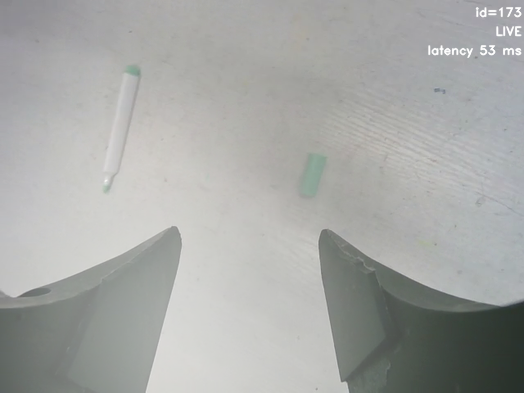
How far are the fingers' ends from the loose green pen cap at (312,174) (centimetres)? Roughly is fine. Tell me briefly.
Around 10 cm to the loose green pen cap at (312,174).
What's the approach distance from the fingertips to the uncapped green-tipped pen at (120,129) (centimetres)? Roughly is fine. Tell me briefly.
14 cm or so.
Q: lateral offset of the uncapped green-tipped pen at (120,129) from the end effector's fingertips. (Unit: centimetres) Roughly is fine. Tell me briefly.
It's 12 cm to the left.
